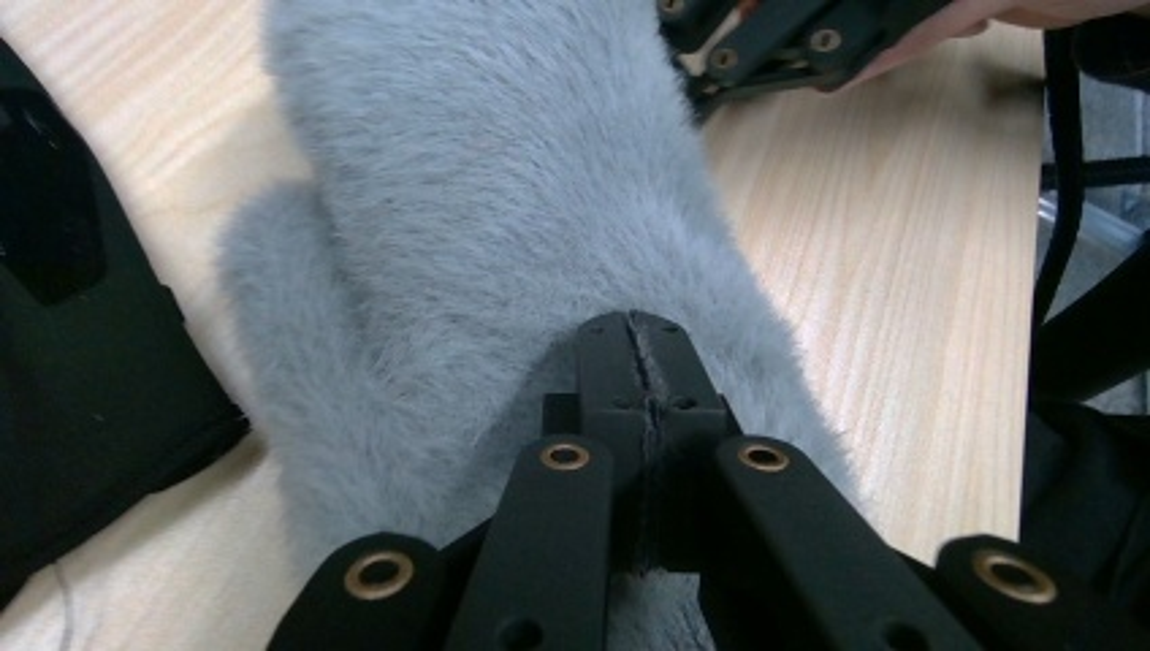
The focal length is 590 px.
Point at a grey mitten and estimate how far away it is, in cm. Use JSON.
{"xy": [505, 212], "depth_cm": 11.5}
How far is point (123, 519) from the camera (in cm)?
12.6
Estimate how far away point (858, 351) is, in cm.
18.2
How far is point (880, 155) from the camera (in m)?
0.216
